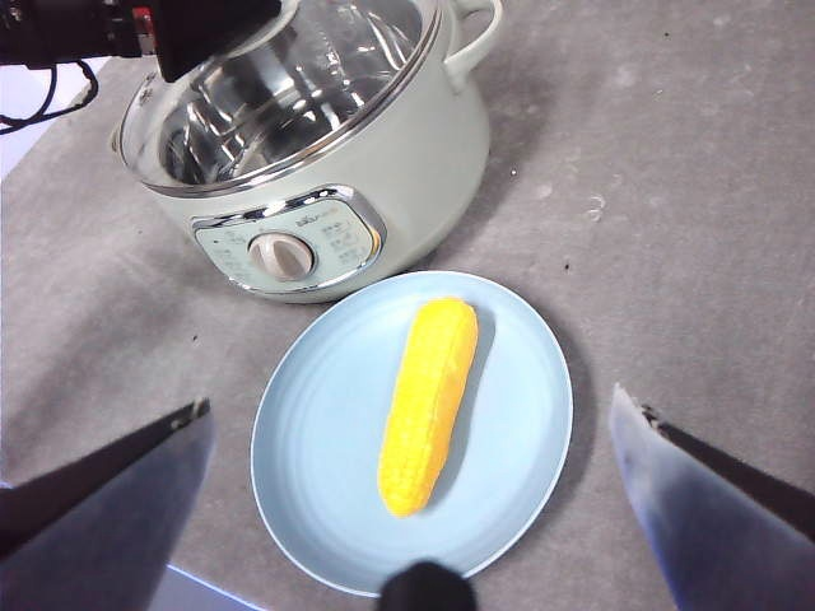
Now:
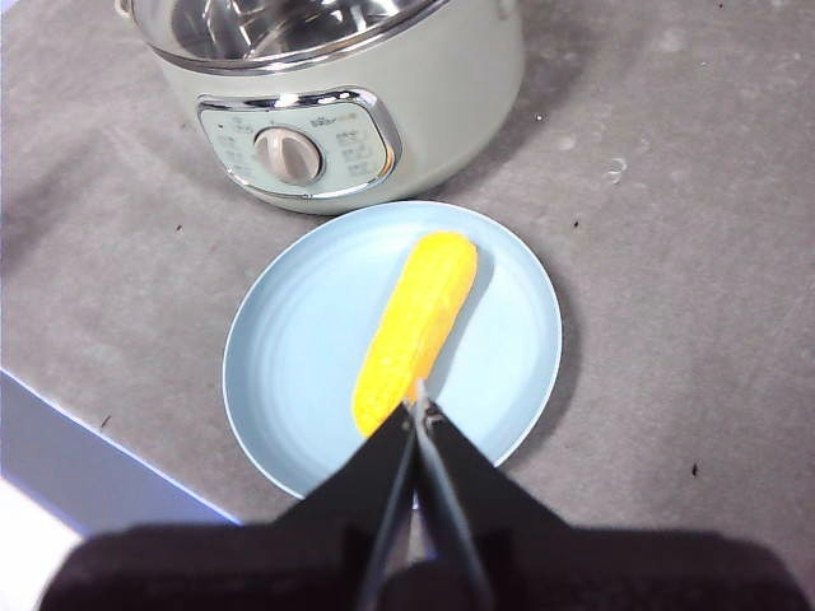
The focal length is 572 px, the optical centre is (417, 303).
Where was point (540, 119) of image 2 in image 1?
[515, 173]
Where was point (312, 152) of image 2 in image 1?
[303, 249]
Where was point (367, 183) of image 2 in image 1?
[359, 267]
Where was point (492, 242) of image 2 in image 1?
[488, 299]
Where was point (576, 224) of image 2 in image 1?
[566, 267]
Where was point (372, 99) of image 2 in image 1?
[349, 192]
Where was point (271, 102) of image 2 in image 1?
[258, 212]
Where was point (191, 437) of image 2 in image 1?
[232, 543]
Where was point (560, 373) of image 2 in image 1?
[577, 417]
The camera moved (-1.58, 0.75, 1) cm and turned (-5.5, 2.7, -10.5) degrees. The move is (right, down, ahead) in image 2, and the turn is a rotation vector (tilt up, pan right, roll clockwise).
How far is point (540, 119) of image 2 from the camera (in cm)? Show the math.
Same point in image 1: (515, 173)
Lens distortion: small
With the camera's turn undone = (515, 173) rotated by (5.5, -2.7, 10.5) degrees = (517, 134)
Shift in x = 517 - 540 = -23 px
Pixels from centre = 517 - 417 = 100 px
Depth = (focal length * move right - pixels from centre * move ahead) / shift = (572 * (-1.58) - 100 * 1) / (-23) = (-903.76 - 100) / (-23) = -1003.76 / (-23) = 43.6 cm
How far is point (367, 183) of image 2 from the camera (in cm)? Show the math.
Same point in image 1: (359, 267)
Lens distortion: small
With the camera's turn undone = (359, 267) rotated by (5.5, -2.7, 10.5) degrees = (344, 199)
Shift in x = 344 - 367 = -23 px
Pixels from centre = 344 - 417 = -73 px
Depth = (focal length * move right - pixels from centre * move ahead) / shift = (572 * (-1.58) - (-73) * 1) / (-23) = (-903.76 - (-73)) / (-23) = -830.76 / (-23) = 36.1 cm
